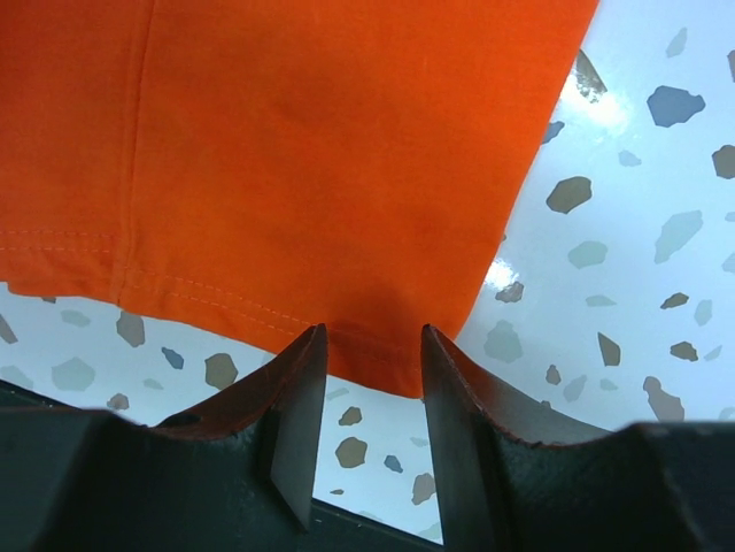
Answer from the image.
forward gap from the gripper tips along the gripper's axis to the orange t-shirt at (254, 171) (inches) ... 1.7
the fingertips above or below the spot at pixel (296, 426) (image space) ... above
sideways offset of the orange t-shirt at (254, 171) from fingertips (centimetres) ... 4.0 to the left
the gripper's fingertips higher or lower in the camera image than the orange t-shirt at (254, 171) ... lower
